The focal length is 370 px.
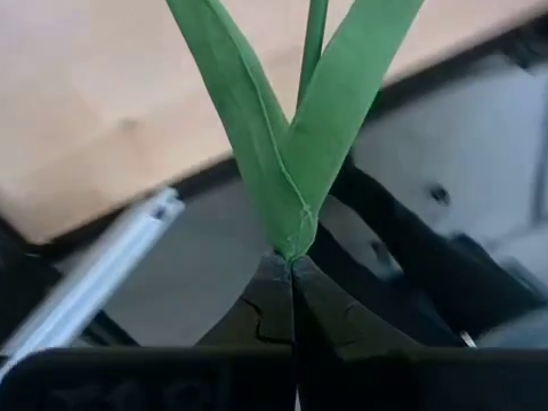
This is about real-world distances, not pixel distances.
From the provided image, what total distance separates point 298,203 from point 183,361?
0.239 feet

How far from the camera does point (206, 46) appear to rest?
100mm

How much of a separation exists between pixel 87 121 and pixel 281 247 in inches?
7.08

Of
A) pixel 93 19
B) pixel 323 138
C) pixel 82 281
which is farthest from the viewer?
pixel 82 281

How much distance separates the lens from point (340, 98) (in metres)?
0.100

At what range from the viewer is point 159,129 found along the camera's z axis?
240mm

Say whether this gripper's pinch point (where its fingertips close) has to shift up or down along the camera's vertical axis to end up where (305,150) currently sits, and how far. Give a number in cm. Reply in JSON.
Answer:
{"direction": "up", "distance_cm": 3.5}

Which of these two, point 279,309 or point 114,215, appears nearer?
point 279,309

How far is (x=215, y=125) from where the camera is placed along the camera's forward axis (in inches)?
9.85

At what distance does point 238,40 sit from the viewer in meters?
0.100

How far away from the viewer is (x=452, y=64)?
0.917 feet

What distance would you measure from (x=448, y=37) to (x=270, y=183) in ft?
0.769

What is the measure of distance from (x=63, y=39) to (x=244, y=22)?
4.04 inches

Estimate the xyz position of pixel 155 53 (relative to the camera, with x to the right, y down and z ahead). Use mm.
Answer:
(-70, -90, 215)

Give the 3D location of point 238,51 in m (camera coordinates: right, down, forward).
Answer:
(-0.010, -0.041, 0.099)

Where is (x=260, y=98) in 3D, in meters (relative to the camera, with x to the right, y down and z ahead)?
(-0.004, -0.029, 0.101)

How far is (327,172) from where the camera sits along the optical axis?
10.4 centimetres

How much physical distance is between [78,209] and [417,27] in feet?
0.874

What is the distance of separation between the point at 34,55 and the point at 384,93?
0.227 m

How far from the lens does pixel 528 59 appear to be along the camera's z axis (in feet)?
0.873

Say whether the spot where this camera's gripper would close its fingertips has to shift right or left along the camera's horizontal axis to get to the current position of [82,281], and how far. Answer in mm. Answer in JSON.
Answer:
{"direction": "left", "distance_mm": 122}

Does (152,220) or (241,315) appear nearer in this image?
(241,315)

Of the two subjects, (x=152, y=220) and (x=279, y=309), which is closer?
(x=279, y=309)

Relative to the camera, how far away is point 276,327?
2.52 inches

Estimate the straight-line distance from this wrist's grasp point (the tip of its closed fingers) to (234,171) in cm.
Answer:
17.5

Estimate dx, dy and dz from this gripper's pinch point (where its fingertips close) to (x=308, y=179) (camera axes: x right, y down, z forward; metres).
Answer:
(0.005, -0.027, -0.005)

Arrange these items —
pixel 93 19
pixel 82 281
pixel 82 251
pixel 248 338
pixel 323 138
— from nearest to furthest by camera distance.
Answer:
pixel 248 338
pixel 323 138
pixel 93 19
pixel 82 281
pixel 82 251
